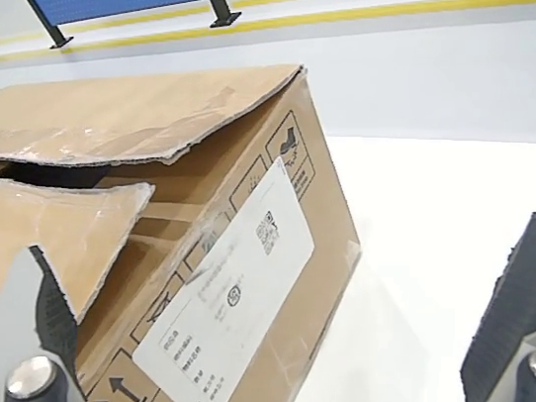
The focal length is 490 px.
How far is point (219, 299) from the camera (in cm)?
22.7
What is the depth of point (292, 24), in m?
2.220
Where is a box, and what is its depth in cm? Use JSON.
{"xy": [184, 207], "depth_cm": 21.8}
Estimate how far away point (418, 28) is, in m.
1.842
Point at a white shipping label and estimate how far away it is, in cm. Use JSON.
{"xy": [198, 351], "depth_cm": 22.1}
